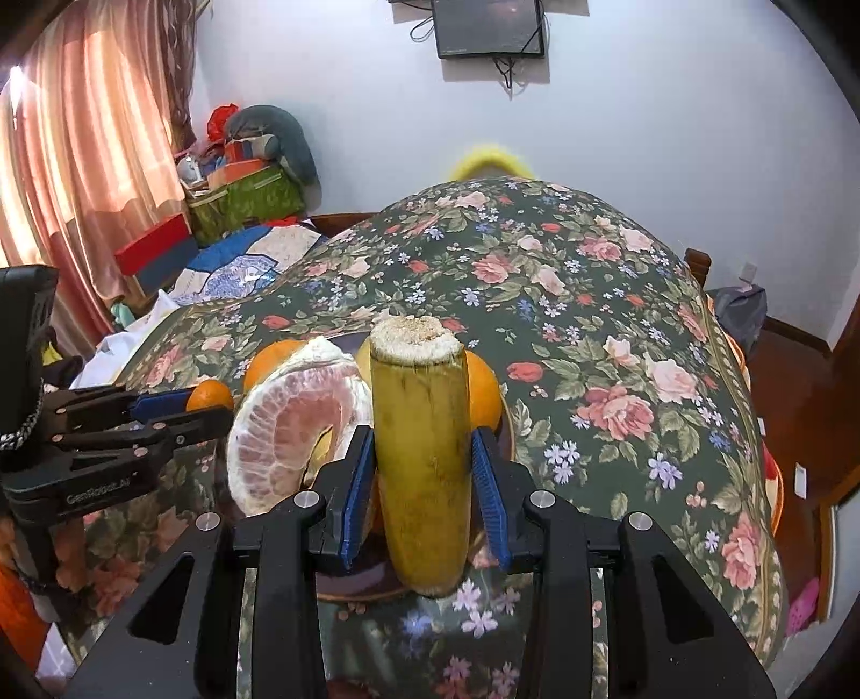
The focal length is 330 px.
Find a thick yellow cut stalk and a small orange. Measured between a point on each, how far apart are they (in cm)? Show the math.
Thick yellow cut stalk: at (419, 375), depth ≈ 9.6 cm
Small orange: at (210, 394), depth ≈ 16.9 cm
Difference across the image ≈ 12.5 cm
Depth difference = 16.9 - 9.6 = 7.3 cm
Total distance = √(difference across the image² + depth difference²) = √(12.5² + 7.3²) = 14.5 cm
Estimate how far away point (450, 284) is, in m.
0.353
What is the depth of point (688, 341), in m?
0.268
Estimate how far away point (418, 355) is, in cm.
9.7
